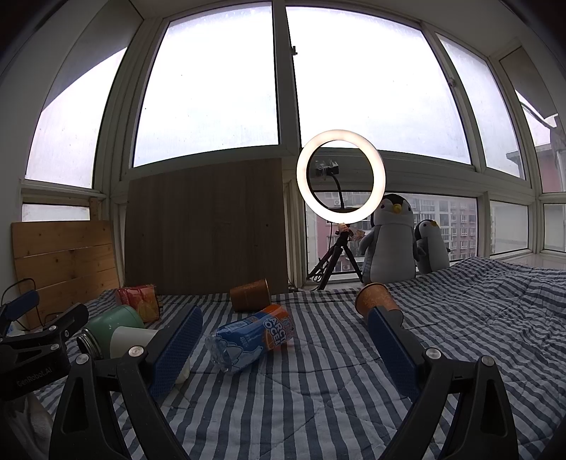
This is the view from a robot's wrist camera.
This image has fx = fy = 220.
Q: Find the distance between the spot at pixel <211, 254> and the camera.
Options: 0.347 metres | 0.608 metres
A: 0.608 metres
Q: What's the distance to the spot at pixel <167, 136> from the camera position?
Options: 0.669 metres | 0.378 metres
A: 0.669 metres
Q: Which is farther away in this picture, the spot at pixel <310, 118> or the spot at pixel <160, 341>?
Options: the spot at pixel <160, 341> | the spot at pixel <310, 118>
A: the spot at pixel <310, 118>
